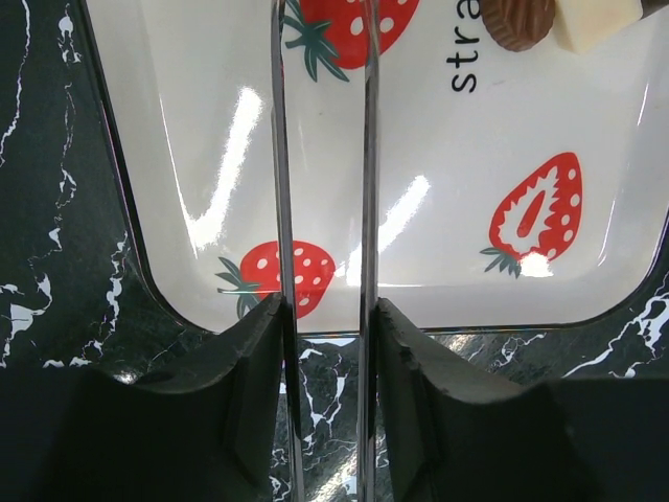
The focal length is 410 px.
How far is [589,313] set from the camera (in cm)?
21.5

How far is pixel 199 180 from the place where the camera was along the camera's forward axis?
201mm

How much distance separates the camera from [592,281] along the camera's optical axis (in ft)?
0.702

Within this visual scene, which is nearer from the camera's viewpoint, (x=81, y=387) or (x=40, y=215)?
(x=81, y=387)

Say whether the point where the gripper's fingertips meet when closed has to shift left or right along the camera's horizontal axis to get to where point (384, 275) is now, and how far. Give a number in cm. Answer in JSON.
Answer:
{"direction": "right", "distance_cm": 2.8}

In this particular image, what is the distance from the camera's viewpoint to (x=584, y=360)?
9.80 inches

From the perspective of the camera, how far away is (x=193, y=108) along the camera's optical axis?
0.187m

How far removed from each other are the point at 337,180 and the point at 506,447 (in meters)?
0.168

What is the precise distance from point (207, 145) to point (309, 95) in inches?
2.14

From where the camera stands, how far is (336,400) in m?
0.262

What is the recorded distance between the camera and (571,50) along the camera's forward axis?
0.167m

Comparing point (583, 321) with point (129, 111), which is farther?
point (583, 321)

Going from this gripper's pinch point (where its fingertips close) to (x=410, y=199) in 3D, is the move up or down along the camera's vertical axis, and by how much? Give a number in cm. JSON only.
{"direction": "up", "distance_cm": 4.7}

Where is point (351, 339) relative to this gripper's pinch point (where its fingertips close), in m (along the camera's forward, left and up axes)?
(0.094, -0.011, -0.031)

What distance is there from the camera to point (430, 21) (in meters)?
0.173

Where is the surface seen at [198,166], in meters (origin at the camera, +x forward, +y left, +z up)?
(0.198, 0.067, 0.043)

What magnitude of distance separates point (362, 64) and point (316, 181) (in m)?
0.057

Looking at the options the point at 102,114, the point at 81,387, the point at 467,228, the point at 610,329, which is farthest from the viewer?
the point at 610,329

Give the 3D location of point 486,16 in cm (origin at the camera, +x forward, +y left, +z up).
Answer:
(17.0, -6.4, 10.1)

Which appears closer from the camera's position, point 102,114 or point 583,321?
point 102,114

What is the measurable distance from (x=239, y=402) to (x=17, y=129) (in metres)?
0.203

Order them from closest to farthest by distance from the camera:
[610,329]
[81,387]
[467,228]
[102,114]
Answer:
1. [81,387]
2. [102,114]
3. [467,228]
4. [610,329]

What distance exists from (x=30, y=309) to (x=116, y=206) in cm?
9.0

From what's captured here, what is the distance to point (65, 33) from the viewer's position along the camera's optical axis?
179 millimetres

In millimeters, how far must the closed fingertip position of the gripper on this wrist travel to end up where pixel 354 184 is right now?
77

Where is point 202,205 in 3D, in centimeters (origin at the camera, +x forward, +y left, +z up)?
(20.6, 6.8, 2.5)

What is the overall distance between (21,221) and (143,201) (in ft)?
0.253
